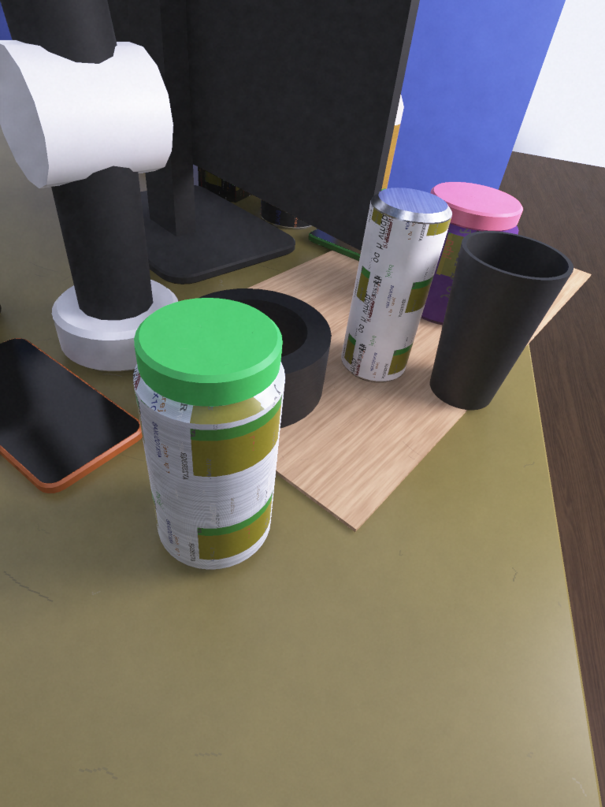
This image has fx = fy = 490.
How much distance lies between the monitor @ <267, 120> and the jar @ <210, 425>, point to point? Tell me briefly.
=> 325 mm or so.
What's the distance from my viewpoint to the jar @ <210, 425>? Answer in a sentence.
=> Its depth is about 183 mm.
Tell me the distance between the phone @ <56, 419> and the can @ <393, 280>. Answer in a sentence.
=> The distance is about 238 mm.
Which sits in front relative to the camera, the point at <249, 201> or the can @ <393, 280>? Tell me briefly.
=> The can @ <393, 280>.
